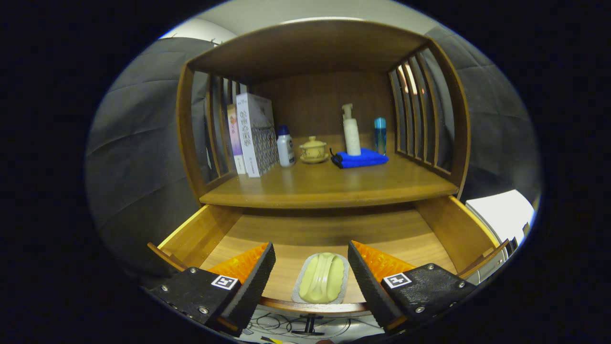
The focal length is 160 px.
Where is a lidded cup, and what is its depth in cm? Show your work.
Location: (313, 149)
Endpoints: (299, 150), (325, 149)
Apparent size = sqrt((325 - 299)^2 + (150 - 149)^2) = 26 px
Real size ≈ 7.7 cm
Distance from the camera = focal length * real size / apparent size = 160 * 7.7 / 26 = 47.4 cm
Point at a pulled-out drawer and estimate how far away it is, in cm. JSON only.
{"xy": [329, 229], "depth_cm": 32.2}
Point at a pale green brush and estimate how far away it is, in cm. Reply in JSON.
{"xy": [321, 278], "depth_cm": 17.1}
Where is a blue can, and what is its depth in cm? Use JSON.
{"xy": [380, 135], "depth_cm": 42.0}
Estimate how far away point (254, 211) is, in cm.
41.8
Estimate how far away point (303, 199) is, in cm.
25.4
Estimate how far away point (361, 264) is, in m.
0.094
